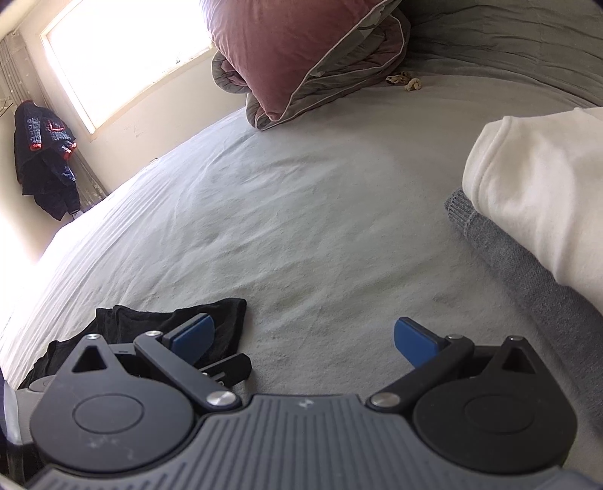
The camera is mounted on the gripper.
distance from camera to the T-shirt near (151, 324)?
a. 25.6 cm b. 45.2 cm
a
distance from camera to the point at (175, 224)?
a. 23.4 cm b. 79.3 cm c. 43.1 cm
c
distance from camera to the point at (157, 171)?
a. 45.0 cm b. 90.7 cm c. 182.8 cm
b
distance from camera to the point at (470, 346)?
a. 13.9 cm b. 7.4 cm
b
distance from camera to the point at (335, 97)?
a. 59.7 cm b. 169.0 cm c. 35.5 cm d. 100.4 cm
a
